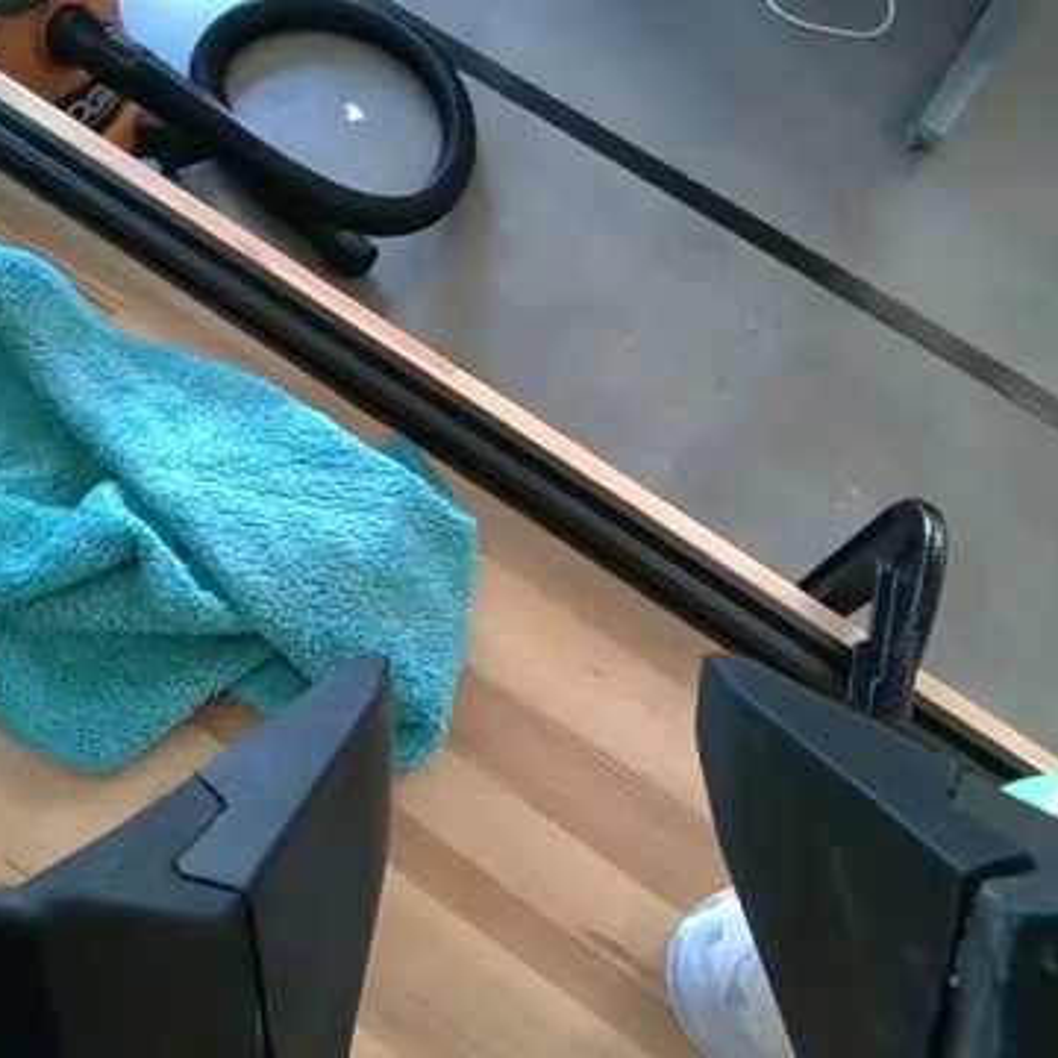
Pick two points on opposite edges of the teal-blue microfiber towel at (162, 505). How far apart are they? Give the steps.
Actual span ≈ 15.7 cm
Endpoints: (35, 744), (236, 368)
Apparent span = √((236 − 35)² + (744 − 368)²) = 426 px
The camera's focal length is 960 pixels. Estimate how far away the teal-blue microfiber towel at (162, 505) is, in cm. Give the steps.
Distance = focal length × actual span / apparent span = 960 × 15.7 / 426 = 35.4 cm
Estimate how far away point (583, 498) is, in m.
0.379
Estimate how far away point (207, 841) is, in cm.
6.3
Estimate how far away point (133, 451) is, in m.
0.339
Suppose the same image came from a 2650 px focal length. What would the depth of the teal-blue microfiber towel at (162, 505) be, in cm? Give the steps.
Distance = focal length × actual span / apparent span = 2650 × 15.7 / 426 = 97.7 cm
